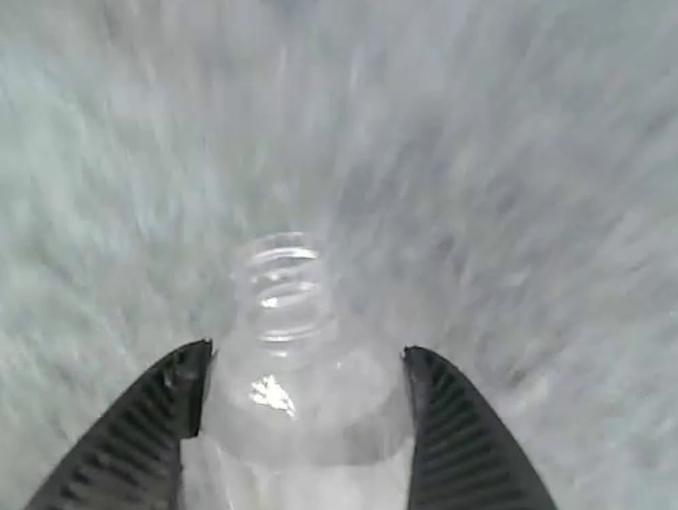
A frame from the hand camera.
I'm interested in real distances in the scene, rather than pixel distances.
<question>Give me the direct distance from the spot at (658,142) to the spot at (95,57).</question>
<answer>Estimated: 17.2 centimeters.</answer>
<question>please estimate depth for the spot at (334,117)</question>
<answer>Looks like 18.4 centimeters.</answer>
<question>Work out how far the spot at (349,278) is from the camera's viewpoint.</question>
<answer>19.9 centimeters.</answer>
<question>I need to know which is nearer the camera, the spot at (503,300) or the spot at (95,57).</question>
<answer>That's the spot at (95,57).</answer>
